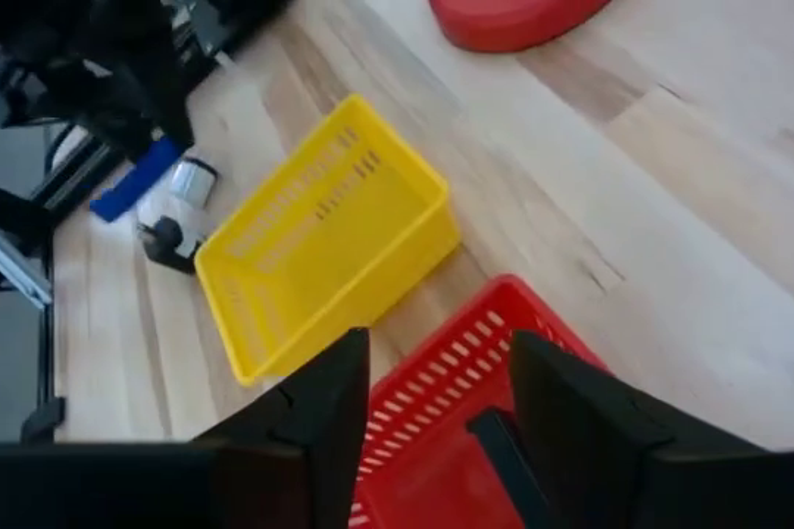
[request] On screen, relative to the red basket located at (430, 485), is the yellow tray located at (341, 232) up or down?
[reply] up
[request] Is the yellow tray located at (341, 232) to the left or right of the gripper in the image?
[reply] left
